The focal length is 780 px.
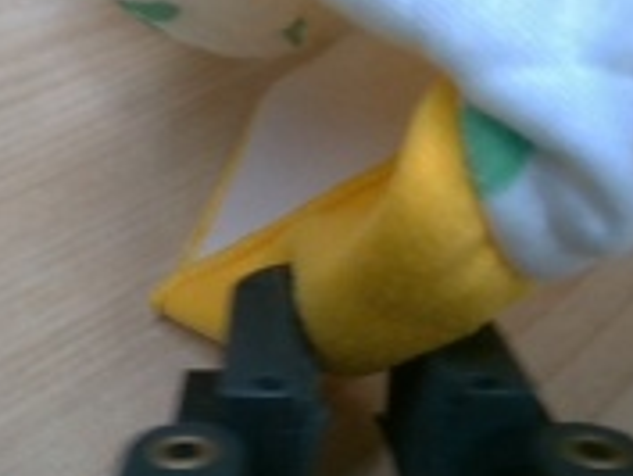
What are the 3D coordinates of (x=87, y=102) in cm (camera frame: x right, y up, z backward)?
(-4.6, 2.7, -15.4)

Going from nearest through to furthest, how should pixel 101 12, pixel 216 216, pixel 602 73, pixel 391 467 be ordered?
pixel 602 73 < pixel 391 467 < pixel 216 216 < pixel 101 12

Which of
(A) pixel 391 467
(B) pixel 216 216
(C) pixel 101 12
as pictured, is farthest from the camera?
(C) pixel 101 12

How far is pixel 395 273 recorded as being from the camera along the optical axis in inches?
3.09

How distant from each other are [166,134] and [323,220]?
0.205 feet

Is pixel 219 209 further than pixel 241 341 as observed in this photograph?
Yes

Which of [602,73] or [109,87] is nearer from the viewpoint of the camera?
[602,73]

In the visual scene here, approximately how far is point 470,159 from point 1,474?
0.272ft

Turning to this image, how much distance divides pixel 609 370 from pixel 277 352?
66mm

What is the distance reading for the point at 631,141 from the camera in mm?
69

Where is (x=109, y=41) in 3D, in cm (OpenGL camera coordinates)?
(-4.4, 4.1, -16.4)

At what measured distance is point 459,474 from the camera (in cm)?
7.8

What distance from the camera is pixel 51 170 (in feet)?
0.47

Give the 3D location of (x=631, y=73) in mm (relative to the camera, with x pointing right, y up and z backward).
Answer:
(27, 14, -69)

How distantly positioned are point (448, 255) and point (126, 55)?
0.11 meters

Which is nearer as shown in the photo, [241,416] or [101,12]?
[241,416]

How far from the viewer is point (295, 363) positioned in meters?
0.08

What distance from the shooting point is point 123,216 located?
138 mm

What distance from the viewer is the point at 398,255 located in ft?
0.25

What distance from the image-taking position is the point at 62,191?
0.14 m

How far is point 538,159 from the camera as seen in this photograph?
71 millimetres

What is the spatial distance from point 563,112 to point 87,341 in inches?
3.33

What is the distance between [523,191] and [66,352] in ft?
0.27
